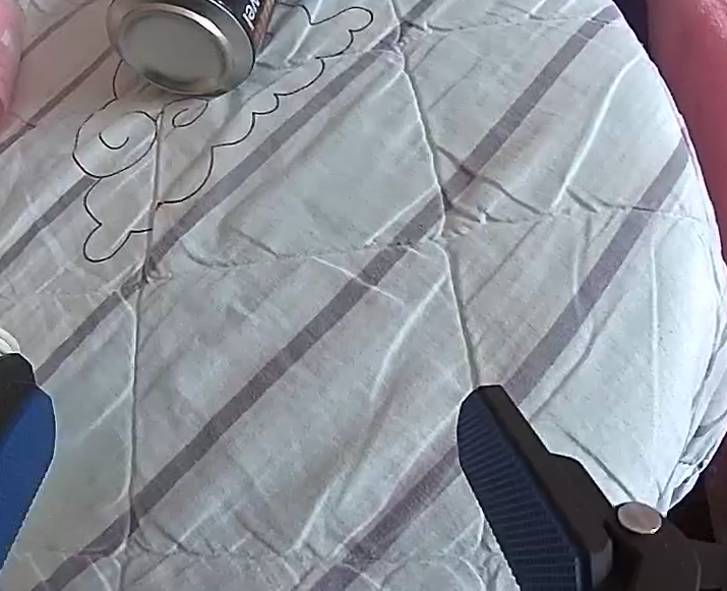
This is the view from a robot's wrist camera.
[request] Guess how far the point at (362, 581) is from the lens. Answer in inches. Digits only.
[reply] 6.3
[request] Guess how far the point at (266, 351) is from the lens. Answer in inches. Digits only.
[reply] 7.7
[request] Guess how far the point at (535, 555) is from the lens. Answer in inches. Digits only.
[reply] 3.5
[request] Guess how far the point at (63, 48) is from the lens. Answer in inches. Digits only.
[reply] 11.6
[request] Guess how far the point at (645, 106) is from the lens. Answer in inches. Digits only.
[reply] 8.5
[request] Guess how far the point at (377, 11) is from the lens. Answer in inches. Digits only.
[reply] 10.2
